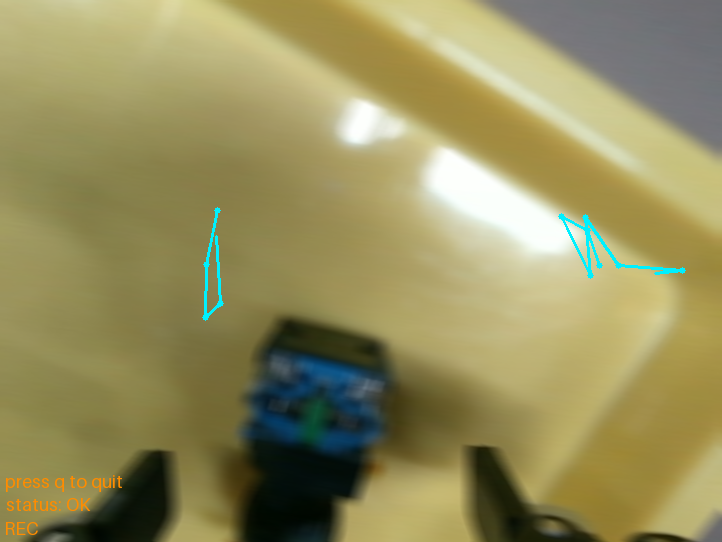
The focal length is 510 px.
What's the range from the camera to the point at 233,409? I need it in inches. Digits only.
6.2
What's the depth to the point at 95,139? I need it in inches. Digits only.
5.5
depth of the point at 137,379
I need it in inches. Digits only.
6.1
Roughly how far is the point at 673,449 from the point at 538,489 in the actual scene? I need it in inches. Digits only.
1.7
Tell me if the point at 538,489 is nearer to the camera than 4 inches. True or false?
False
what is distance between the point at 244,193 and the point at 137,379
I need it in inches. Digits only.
2.7
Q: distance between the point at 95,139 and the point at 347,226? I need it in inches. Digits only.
2.9
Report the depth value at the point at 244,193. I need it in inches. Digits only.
5.6
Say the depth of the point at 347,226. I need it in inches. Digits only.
5.7
